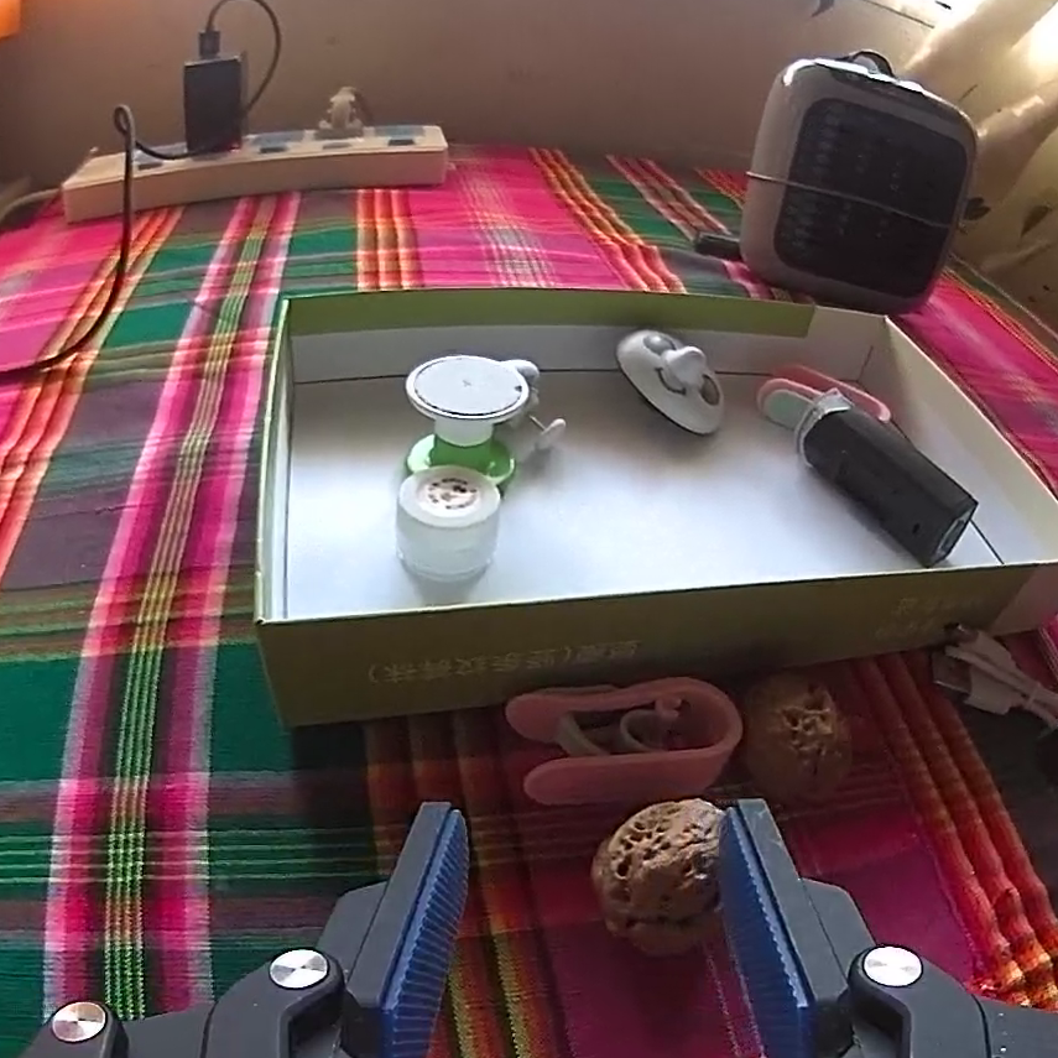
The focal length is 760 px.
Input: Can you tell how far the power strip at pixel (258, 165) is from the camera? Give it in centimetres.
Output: 37.1 centimetres
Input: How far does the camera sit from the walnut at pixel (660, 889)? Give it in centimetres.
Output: 12.8 centimetres
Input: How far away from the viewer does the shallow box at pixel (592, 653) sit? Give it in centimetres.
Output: 16.6 centimetres
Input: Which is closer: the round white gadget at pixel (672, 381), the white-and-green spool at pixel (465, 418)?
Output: The white-and-green spool
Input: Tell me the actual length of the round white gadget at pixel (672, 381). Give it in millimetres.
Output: 45 millimetres
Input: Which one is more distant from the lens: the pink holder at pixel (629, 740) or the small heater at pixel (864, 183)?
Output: The small heater
